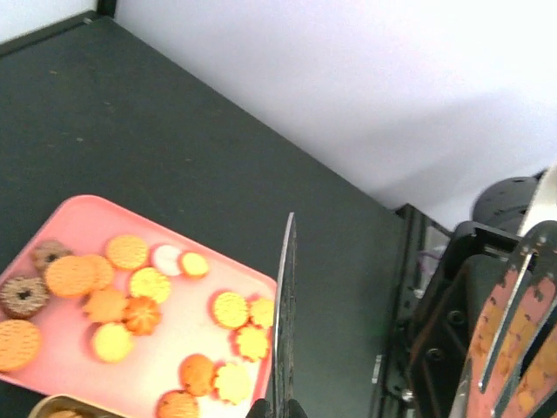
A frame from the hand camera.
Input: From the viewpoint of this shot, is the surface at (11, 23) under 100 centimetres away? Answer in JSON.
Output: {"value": true}
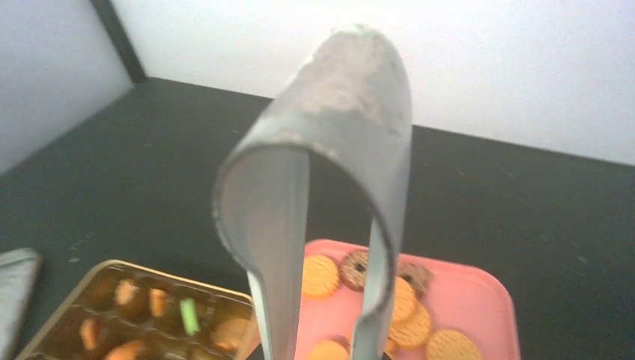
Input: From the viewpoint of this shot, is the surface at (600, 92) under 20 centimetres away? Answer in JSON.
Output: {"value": false}
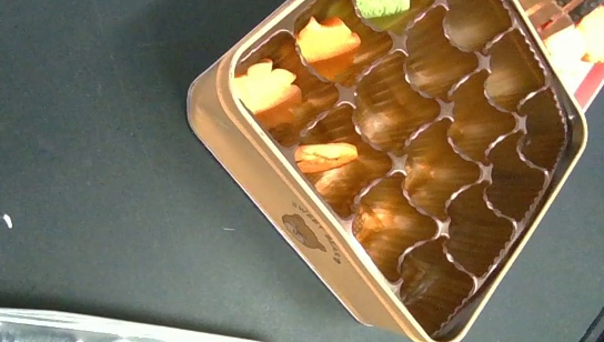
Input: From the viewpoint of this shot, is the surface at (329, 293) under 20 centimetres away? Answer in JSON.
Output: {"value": false}
